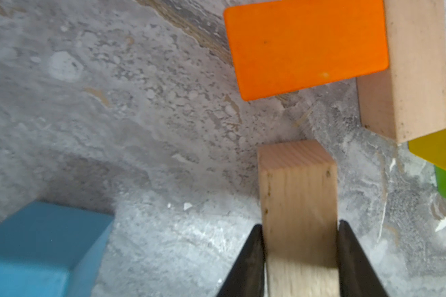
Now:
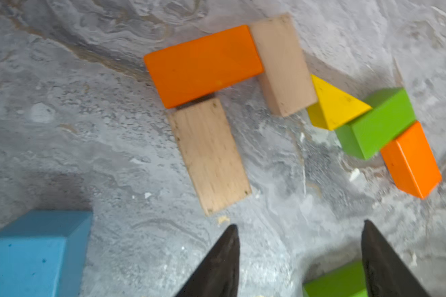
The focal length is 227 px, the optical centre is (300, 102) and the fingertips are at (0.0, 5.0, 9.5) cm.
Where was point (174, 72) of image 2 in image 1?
[264, 46]
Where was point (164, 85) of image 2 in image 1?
[246, 63]
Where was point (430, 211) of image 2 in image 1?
out of view
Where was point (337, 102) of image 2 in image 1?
out of view
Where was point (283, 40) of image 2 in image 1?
[427, 26]
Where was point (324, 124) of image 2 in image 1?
[444, 161]
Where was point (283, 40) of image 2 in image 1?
[426, 25]
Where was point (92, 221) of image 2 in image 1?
[113, 229]
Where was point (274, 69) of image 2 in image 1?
[403, 69]
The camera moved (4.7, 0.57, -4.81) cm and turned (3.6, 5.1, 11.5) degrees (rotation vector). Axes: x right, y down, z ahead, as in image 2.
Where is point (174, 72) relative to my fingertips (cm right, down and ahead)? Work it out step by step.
Same point in image 1: (264, 46)
Lens distortion: small
Without the rotation = (264, 46) rotated by (-3.6, -5.1, -11.5) degrees = (234, 70)
Disparity in x = 234 − 174 = 60 px
Pixels from centre = 234 − 300 = -66 px
Depth = (focal length × move right − pixels from centre × move ahead) ÷ disparity = (227 × 4.7 − (-66) × (-4.81)) ÷ 60 = (1066.9 − 317.46) ÷ 60 = 749.44 ÷ 60 = 12.5 cm
Right of the camera = (x − centre x) × depth ÷ focal length = (174 − 300) × 12.5 ÷ 227 = -6.9 cm
Down from the camera = (y − centre y) × depth ÷ focal length = (72 − 102) × 12.5 ÷ 227 = -1.7 cm
Offset = (right, down, depth) − fingertips = (-6.9, -1.7, 12.5) − (0.0, 5.0, 9.5) = (-6.9, -6.7, 3.0) cm
Between the fingers? no
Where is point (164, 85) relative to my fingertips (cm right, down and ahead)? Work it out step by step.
Same point in image 1: (246, 63)
Lens distortion: small
Without the rotation = (246, 63) rotated by (-3.6, -5.1, -11.5) degrees = (219, 90)
Disparity in x = 219 − 164 = 55 px
Pixels from centre = 219 − 300 = -81 px
Depth = (focal length × move right − pixels from centre × move ahead) ÷ disparity = (227 × 4.7 − (-81) × (-4.81)) ÷ 55 = (1066.9 − 389.61) ÷ 55 = 677.29 ÷ 55 = 12.3 cm
Right of the camera = (x − centre x) × depth ÷ focal length = (164 − 300) × 12.3 ÷ 227 = -7.4 cm
Down from the camera = (y − centre y) × depth ÷ focal length = (85 − 102) × 12.3 ÷ 227 = -0.9 cm
Offset = (right, down, depth) − fingertips = (-7.4, -0.9, 12.3) − (0.0, 5.0, 9.5) = (-7.4, -5.9, 2.8) cm
Between the fingers? no
